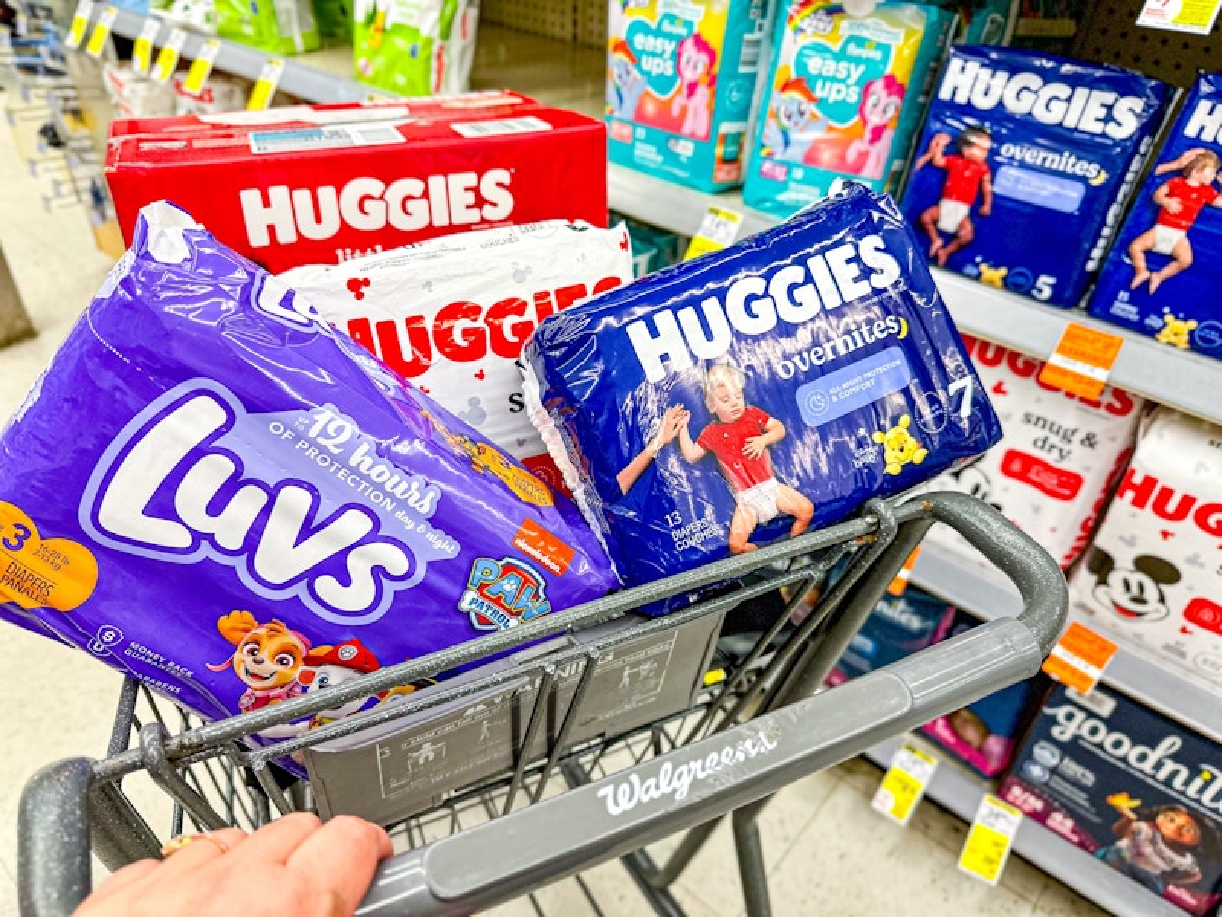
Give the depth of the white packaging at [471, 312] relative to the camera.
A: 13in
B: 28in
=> B
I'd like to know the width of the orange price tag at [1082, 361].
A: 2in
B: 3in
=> B
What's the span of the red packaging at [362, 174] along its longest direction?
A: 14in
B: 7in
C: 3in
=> A
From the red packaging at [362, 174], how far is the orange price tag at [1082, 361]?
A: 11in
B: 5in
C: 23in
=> C
